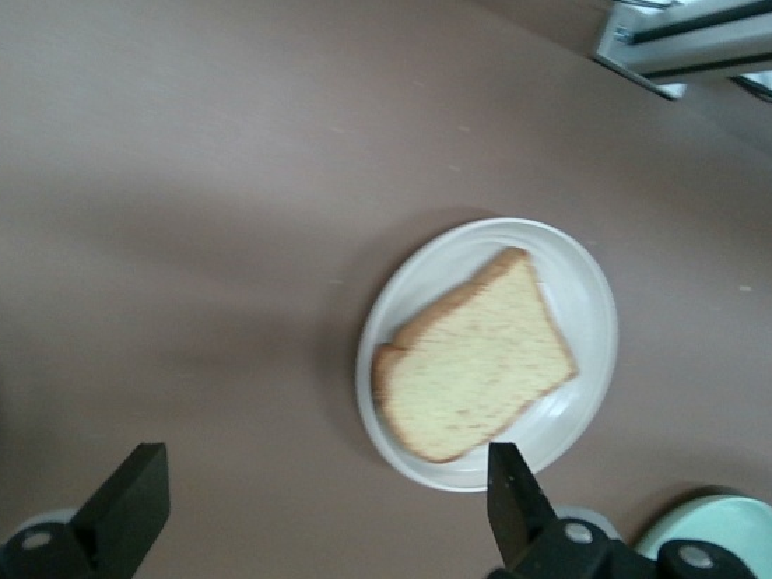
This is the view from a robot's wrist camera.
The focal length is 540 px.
[INFO] end effector tip to the plate at (448,260) distance: 9 in
[INFO] the bread slice at (485,351) lateral offset from jaws: 4 in right
